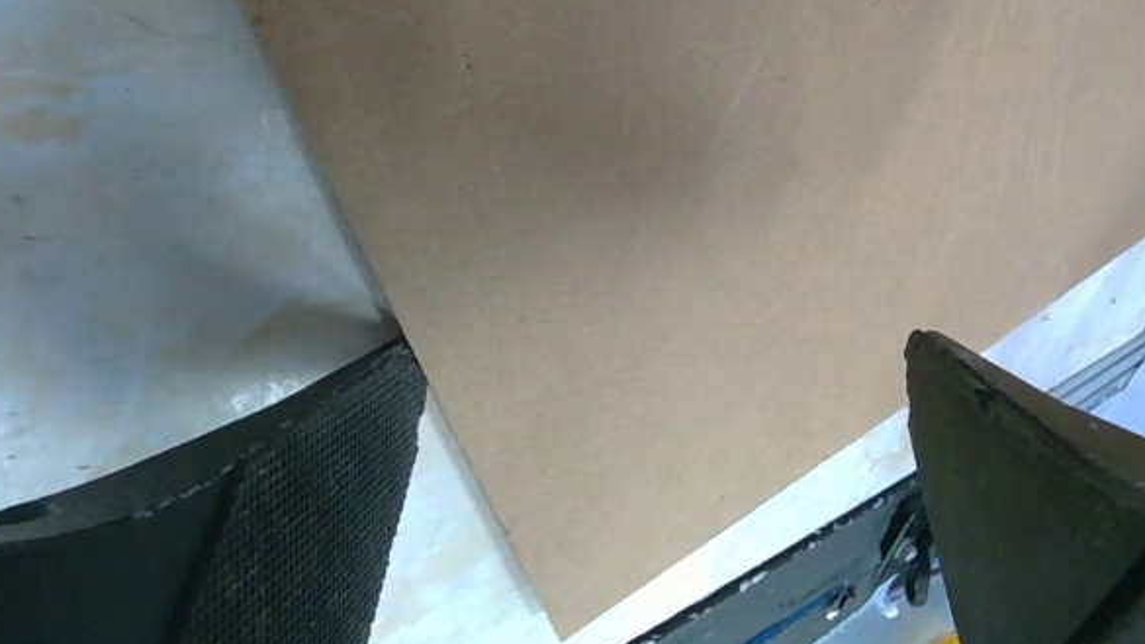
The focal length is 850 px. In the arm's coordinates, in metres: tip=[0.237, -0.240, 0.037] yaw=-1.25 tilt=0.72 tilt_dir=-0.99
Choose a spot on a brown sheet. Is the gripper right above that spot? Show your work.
Brown sheet: pixel (776, 57)
Spot straight below the gripper: (588, 290)
Gap right in the image ≈ 0.042 m
Gap up in the image ≈ 0.038 m
Image right, in the arm's axes = (cos(yaw), sin(yaw)) = (cos(-1.25), sin(-1.25)) = (0.315, -0.949)
Image up, in the arm's axes = (-sin(yaw), cos(yaw)) = (0.949, 0.315)
Move = gap right × image right + gap up × image up = 0.042 × (0.315, -0.949) + 0.038 × (0.949, 0.315) = (0.049, -0.028) m
Target = tip + move = (0.237, -0.240) + (0.049, -0.028) = (0.286, -0.268) m
Length of the move = √(0.049² + (-0.028)²) = 0.056 m
Lined up (within 0.02 m)? 0.056 ≥ 0.02, so no
